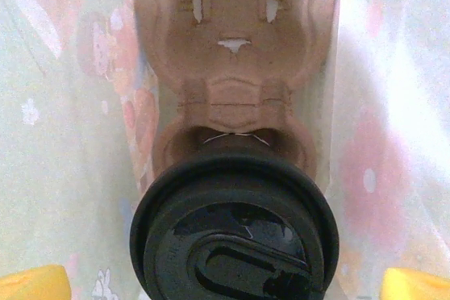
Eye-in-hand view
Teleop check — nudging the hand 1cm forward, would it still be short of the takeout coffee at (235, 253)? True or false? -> true
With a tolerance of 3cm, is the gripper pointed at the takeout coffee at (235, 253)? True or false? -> true
